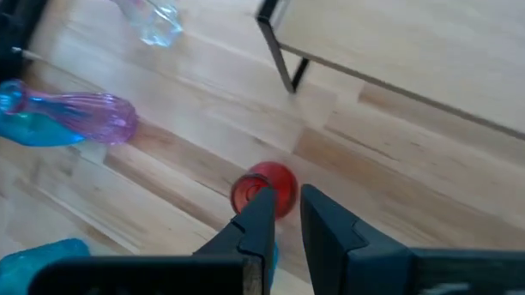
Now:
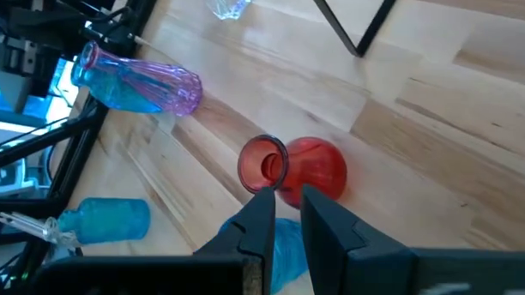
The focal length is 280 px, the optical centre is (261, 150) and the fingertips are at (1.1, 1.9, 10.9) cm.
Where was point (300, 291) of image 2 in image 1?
[283, 293]
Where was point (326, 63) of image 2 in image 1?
[265, 96]
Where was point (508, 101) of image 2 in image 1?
[393, 129]
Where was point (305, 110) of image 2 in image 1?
[252, 135]
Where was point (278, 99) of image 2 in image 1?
[224, 125]
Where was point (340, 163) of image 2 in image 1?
[293, 181]
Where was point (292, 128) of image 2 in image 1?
[242, 151]
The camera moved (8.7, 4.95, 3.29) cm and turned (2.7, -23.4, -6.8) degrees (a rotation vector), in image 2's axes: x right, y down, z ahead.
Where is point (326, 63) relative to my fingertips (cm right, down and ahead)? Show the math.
Same point in image 1: (265, 96)
Lens distortion: small
Corrected for the turn = (265, 96) rotated by (-2.7, 23.4, 6.8) degrees = (393, 113)
Disparity in x = 393 − 326 = 67 px
Pixels from centre = 393 − 261 = 132 px
Depth = (focal length × move right − pixels from centre × move ahead) ÷ disparity = (280 × 8.7 − 132 × 3.29) ÷ 67 = (2436 − 434.28) ÷ 67 = 2001.72 ÷ 67 = 29.9 cm
Right of the camera = (x − centre x) × depth ÷ focal length = (326 − 261) × 29.9 ÷ 280 = 6.9 cm
Down from the camera = (y − centre y) × depth ÷ focal length = (63 − 150) × 29.9 ÷ 280 = -9.3 cm
From the fingertips = (right, down, depth) − fingertips = (6.9, -9.3, 29.9) − (1.1, 1.9, 10.9) = (5.8, -11.2, 19.0) cm
Is that point where the fingertips would close? no
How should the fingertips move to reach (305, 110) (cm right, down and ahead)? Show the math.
Same point in image 1: (252, 135)
Lens distortion: small
Corrected for the turn = (252, 135) rotated by (-2.7, 23.4, 6.8) degrees = (373, 154)
Disparity in x = 373 − 305 = 68 px
Pixels from centre = 373 − 261 = 112 px
Depth = (focal length × move right − pixels from centre × move ahead) ÷ disparity = (280 × 8.7 − 112 × 3.29) ÷ 68 = (2436 − 368.48) ÷ 68 = 2067.52 ÷ 68 = 30.4 cm
Right of the camera = (x − centre x) × depth ÷ focal length = (305 − 261) × 30.4 ÷ 280 = 4.8 cm
Down from the camera = (y − centre y) × depth ÷ focal length = (110 − 150) × 30.4 ÷ 280 = -4.3 cm
From the fingertips = (right, down, depth) − fingertips = (4.8, -4.3, 30.4) − (1.1, 1.9, 10.9) = (3.7, -6.2, 19.5) cm
Is that point where the fingertips would close? no
